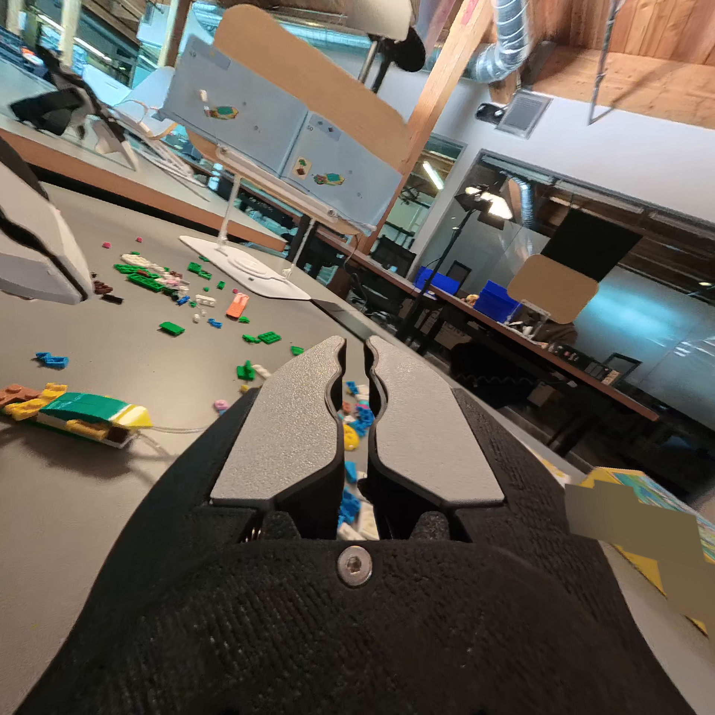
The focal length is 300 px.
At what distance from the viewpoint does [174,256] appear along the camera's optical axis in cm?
45.8

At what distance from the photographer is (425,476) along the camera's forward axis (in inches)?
2.66

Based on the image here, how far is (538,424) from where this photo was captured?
349.7cm

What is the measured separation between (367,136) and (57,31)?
7389 millimetres

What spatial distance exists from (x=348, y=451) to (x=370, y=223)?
0.46m

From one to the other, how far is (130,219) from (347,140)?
1.291 feet

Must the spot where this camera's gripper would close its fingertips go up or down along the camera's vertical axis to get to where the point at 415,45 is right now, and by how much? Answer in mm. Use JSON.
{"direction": "up", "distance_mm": 1767}

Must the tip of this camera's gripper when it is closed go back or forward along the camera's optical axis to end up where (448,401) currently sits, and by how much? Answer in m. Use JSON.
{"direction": "back", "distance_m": 0.055}

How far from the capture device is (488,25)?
2471 millimetres

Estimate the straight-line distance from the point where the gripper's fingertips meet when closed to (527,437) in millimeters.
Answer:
530

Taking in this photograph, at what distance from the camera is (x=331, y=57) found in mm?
4309

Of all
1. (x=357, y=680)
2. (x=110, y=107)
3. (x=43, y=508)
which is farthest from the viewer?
(x=110, y=107)

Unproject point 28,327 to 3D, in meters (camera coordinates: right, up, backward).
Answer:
(-0.225, 0.020, -0.205)

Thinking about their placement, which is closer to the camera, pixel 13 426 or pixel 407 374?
pixel 407 374

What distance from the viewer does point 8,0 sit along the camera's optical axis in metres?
4.20

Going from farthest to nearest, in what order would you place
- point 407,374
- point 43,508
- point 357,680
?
point 43,508 → point 407,374 → point 357,680

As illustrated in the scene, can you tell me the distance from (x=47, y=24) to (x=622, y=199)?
798.7cm

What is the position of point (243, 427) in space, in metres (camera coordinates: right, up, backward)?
(-0.030, -0.019, -0.079)

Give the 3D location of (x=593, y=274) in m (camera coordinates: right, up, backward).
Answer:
(1.069, 0.376, -1.362)

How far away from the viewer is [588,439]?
11.077 feet

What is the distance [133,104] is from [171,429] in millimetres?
1229

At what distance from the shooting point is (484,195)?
5.048ft

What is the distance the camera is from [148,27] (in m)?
4.79

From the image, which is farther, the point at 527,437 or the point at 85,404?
the point at 527,437

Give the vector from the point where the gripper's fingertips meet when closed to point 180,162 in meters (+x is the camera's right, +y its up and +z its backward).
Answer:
(-0.580, 0.631, -0.842)

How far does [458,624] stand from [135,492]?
167 millimetres

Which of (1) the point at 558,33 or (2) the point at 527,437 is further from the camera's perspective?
(1) the point at 558,33
